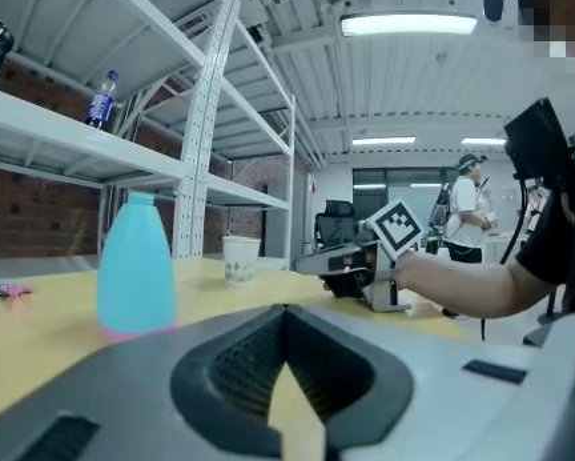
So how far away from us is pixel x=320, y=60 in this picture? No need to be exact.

Roughly 1.91 metres.

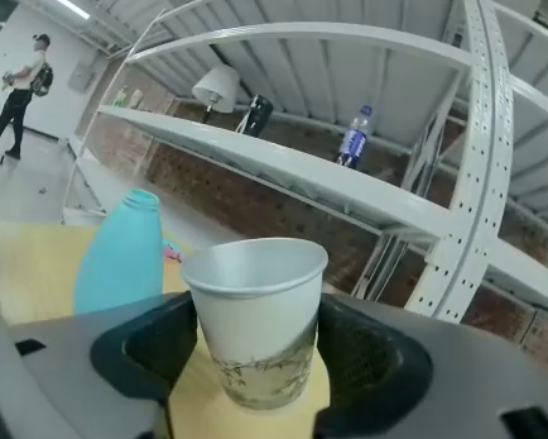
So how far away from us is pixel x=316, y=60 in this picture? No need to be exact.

Roughly 0.54 metres.

